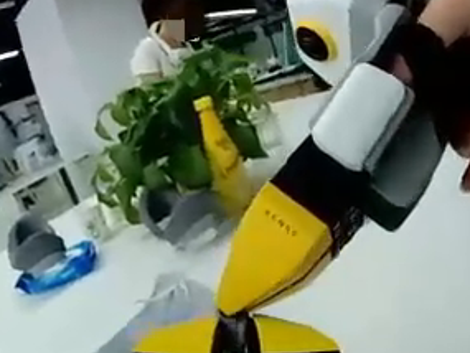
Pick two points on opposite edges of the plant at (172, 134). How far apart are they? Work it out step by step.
Actual size ≈ 38.1 cm
Edge pixels: (93, 176), (256, 91)
Size in the image = √((256 - 93)² + (176 - 91)²) = 184 px
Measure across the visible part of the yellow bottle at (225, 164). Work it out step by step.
Actual size ≈ 20.2 cm
Edge pixels: (209, 97), (237, 211)
Size in the image = √((237 - 209)² + (211 - 97)²) = 117 px
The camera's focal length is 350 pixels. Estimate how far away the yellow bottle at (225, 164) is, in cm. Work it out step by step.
Depth = focal length × actual size / size in the image = 350 × 20.2 / 117 = 60.4 cm
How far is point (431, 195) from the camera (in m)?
0.442
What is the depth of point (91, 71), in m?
3.040
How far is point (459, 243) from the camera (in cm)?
32.6
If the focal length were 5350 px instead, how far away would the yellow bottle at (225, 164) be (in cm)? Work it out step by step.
Depth = focal length × actual size / size in the image = 5350 × 20.2 / 117 = 923.7 cm
